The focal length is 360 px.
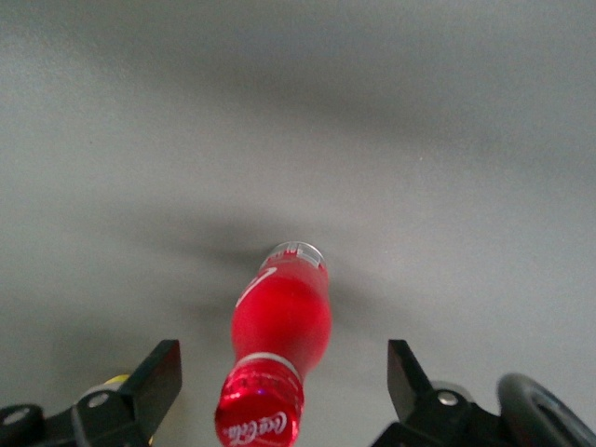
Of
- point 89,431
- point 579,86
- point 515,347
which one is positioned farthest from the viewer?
point 515,347

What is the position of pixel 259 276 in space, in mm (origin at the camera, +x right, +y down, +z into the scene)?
(-22, 26, 183)

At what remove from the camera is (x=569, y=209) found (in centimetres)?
26.2

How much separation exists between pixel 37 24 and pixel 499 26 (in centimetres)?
33.1

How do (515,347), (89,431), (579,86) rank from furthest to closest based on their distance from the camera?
(515,347), (579,86), (89,431)

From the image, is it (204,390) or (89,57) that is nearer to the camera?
(89,57)

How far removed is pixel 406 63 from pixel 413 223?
0.378 feet

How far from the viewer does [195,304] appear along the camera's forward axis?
11.05 inches

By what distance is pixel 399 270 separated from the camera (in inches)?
10.71

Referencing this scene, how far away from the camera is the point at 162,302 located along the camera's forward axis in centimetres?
28.2

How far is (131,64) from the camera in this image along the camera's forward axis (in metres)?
0.261

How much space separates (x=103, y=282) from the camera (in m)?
0.281

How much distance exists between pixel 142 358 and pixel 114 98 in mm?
204

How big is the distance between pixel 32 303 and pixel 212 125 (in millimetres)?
205

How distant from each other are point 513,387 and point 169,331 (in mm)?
262

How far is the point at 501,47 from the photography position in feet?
0.818

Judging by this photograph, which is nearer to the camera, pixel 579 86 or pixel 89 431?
pixel 89 431

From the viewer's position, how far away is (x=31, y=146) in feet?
0.887

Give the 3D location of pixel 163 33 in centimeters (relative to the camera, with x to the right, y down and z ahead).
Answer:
(-10.0, -13.8, 25.8)

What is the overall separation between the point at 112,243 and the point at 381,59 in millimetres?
245

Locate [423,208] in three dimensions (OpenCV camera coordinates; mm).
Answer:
(90, -12, 266)

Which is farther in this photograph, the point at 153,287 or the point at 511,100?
the point at 153,287

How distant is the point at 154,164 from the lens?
269 mm
